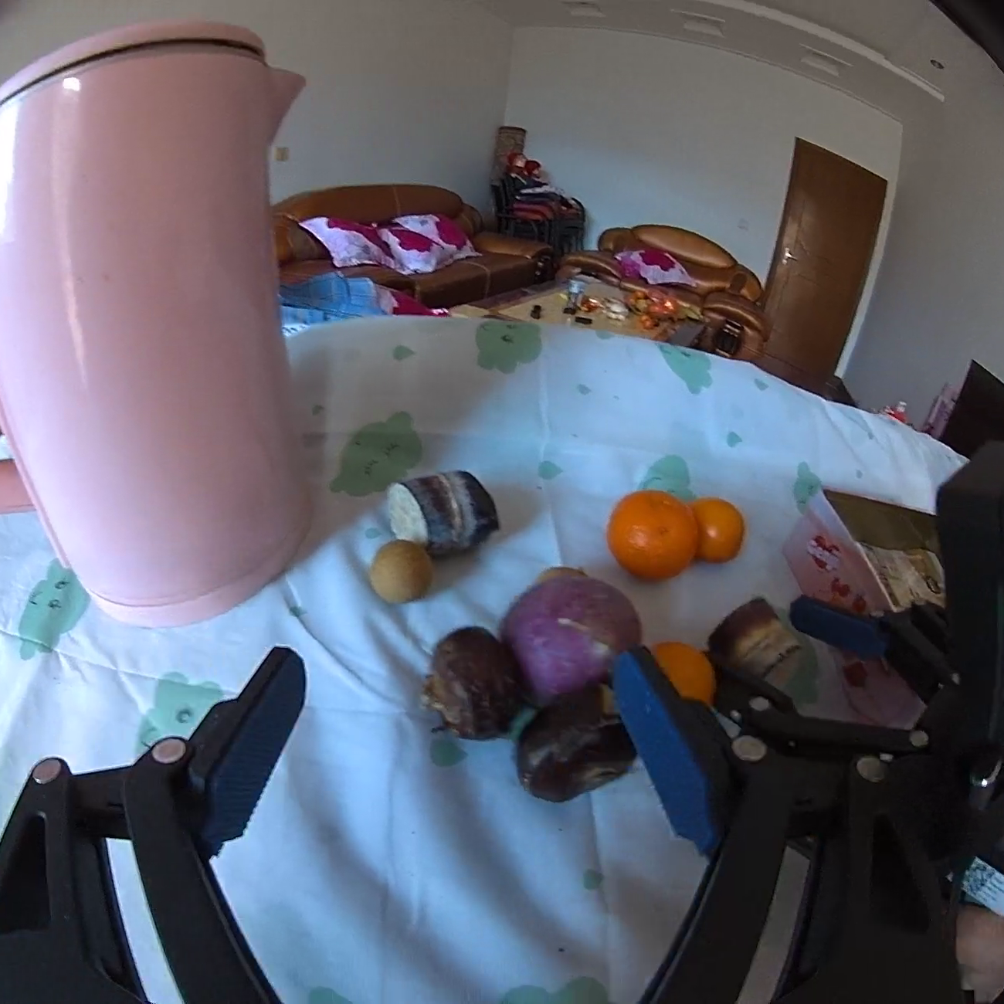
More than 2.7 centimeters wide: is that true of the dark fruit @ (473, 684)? yes
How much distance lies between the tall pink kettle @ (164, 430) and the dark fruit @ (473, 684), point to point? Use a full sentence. The straight-line distance between the tall pink kettle @ (164, 430) and the dark fruit @ (473, 684) is 14.0 centimeters.
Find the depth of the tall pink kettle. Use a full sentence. Along the camera's viewing axis, the tall pink kettle is 14.0 centimeters out.
